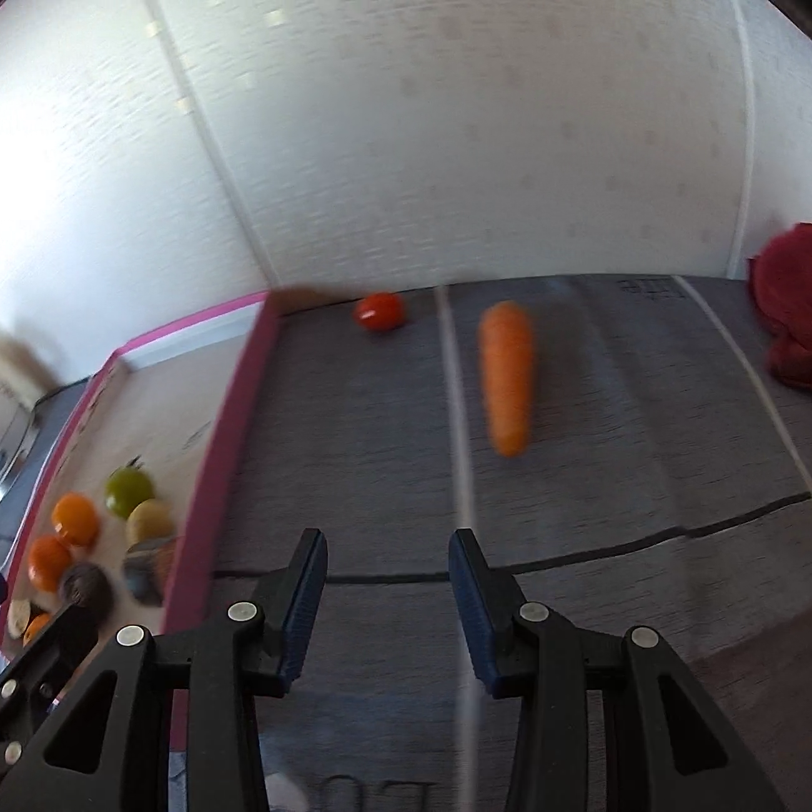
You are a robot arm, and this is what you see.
Question: A card covers exactly one half of the image, left or right. Which half must it be if the part of the grey cloth seen at (657, 500) is showing?
Answer: Left

Question: Camera's view: is rightward or leftward the way to push the red tomato seen at (380, 311) so it ends up touching the orange carrot?
Answer: Rightward

Question: Pushing the orange carrot in a straight line until it touches the red tomato seen at (380, 311): which way does the orange carrot travel in the camera's view, right or left?
Answer: Left

